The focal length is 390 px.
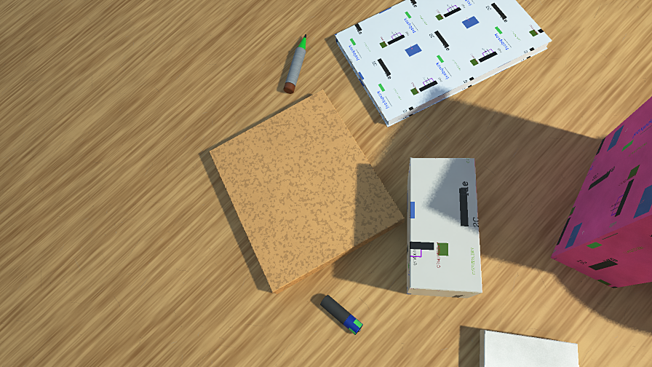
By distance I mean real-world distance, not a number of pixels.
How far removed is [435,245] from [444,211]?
0.035 meters

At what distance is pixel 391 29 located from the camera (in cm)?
53.6

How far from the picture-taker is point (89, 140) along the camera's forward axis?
1.878ft

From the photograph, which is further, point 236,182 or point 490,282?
point 236,182

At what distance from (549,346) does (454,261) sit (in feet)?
0.422

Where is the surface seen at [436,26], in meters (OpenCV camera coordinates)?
(0.149, -0.212, 0.527)

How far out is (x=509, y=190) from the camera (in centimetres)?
45.3

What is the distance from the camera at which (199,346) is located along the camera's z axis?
1.470 ft

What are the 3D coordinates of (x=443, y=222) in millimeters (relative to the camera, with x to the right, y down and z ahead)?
(113, 38, 377)

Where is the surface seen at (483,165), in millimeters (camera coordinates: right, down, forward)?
(189, -21, 468)

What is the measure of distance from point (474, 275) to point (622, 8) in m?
0.430

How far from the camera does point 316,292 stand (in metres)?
0.448

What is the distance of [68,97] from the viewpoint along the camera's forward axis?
1.993ft

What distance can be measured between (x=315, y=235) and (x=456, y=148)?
0.669 ft

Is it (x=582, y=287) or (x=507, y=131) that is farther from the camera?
(x=507, y=131)

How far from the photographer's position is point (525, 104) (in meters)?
0.486

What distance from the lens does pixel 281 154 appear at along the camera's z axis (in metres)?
0.491

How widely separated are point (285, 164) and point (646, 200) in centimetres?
34.9

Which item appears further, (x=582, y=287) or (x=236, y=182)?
(x=236, y=182)

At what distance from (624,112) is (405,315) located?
0.354 m

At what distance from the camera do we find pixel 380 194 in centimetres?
45.3
